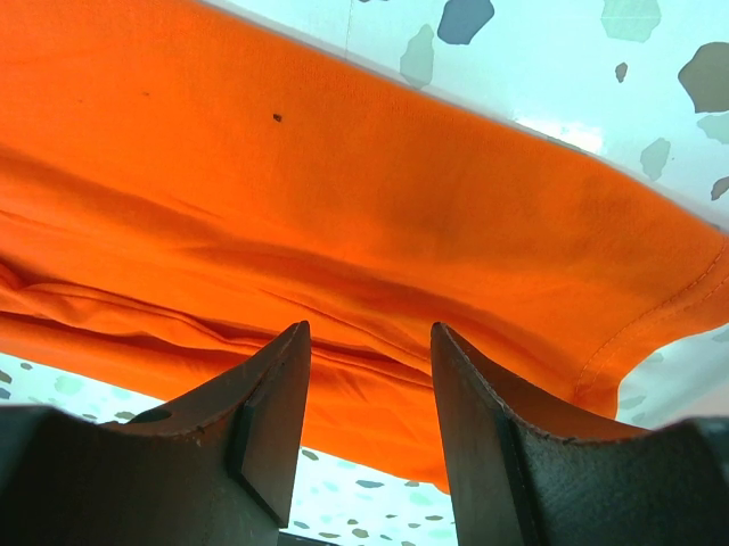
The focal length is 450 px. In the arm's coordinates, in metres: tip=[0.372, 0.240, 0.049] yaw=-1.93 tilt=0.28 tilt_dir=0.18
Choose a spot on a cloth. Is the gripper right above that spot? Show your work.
Cloth: at (216, 184)
Going straight down, the gripper lands at: (383, 270)
Gap right in the picture: about -0.061 m
Gap up in the picture: about 0.035 m
Picture right, in the arm's axes = (cos(yaw), sin(yaw)) = (cos(-1.93), sin(-1.93)) = (-0.352, -0.936)
Picture up, in the arm's axes = (-sin(yaw), cos(yaw)) = (0.936, -0.352)
Move = gap right * picture right + gap up * picture up = -0.061 * (-0.352, -0.936) + 0.035 * (0.936, -0.352) = (0.054, 0.045) m
New position = tip + move = (0.372, 0.240) + (0.054, 0.045) = (0.426, 0.285) m
Length of the move = sqrt(0.054^2 + 0.045^2) = 0.070 m
Lined up (within 0.02 m)? 0.070 >= 0.02, so no
